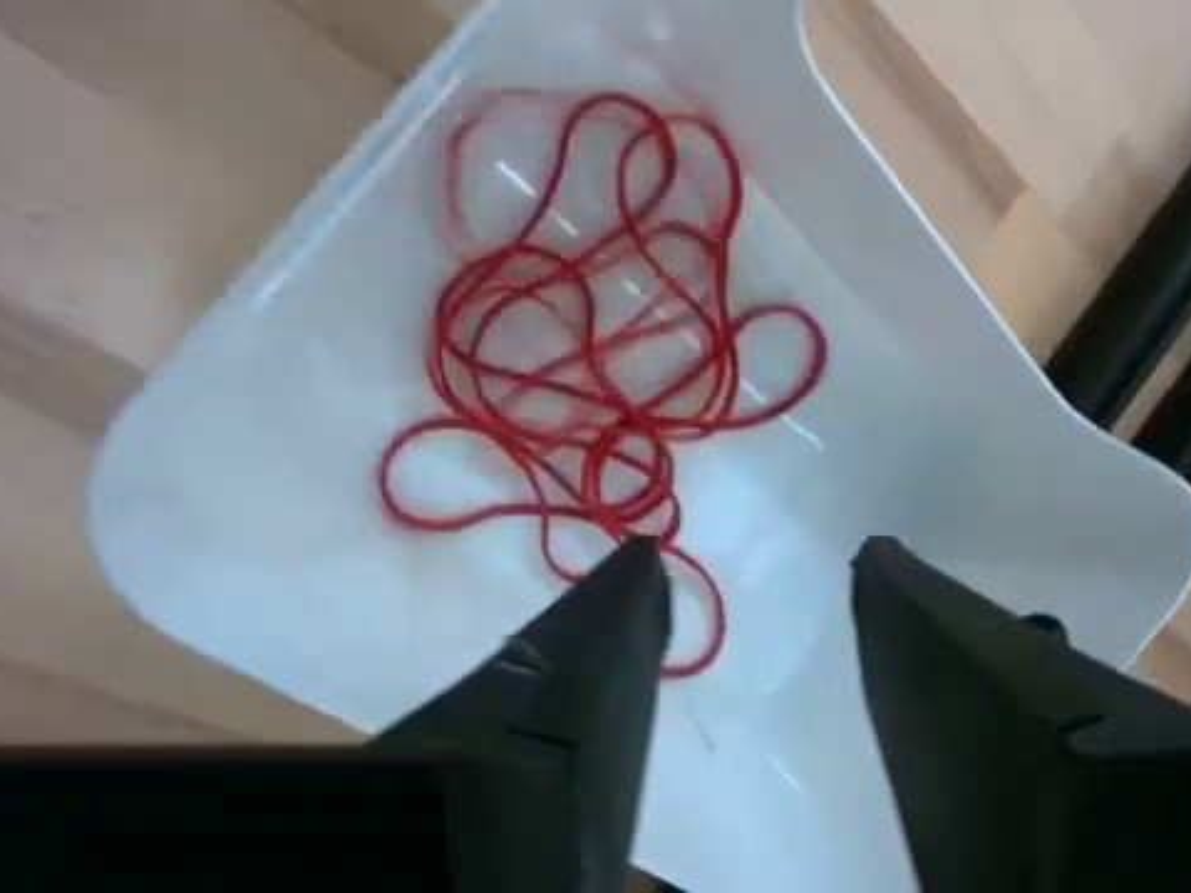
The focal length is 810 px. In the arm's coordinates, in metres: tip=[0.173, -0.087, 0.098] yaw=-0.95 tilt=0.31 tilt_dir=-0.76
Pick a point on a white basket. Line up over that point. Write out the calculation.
White basket: pixel (998, 499)
Going straight down, the gripper lands at: (607, 392)
Error right in the picture ≈ 0.100 m
Error up in the picture ≈ -0.030 m
Picture right, in the arm's axes = (cos(yaw), sin(yaw)) = (cos(-0.95), sin(-0.95)) = (0.582, -0.813)
Picture up, in the arm's axes = (-sin(yaw), cos(yaw)) = (0.813, 0.582)
Move = error right × picture right + error up × picture up = 0.100 × (0.582, -0.813) + (-0.030) × (0.813, 0.582) = (0.034, -0.099) m
New position = tip + move = (0.173, -0.087) + (0.034, -0.099) = (0.207, -0.186) m
Distance to move = √(0.034² + (-0.099)²) = 0.105 m
Lined up before the move (within 0.02 m)? 0.105 ≥ 0.02, so no
